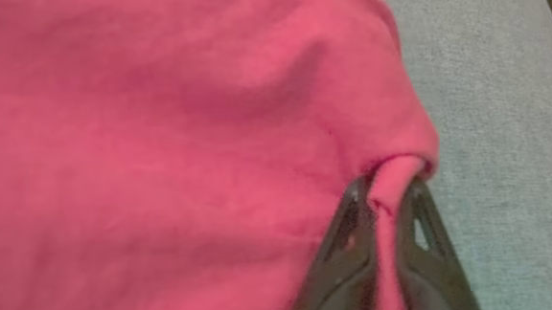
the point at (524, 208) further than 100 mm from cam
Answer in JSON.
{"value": true}
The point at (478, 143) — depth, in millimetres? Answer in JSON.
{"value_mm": 167}
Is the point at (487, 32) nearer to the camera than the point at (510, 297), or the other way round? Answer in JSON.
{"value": "point at (510, 297)"}
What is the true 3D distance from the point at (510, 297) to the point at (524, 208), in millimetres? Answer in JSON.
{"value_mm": 35}
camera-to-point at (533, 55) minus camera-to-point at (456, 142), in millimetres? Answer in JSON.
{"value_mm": 36}
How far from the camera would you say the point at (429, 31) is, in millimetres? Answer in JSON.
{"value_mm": 190}
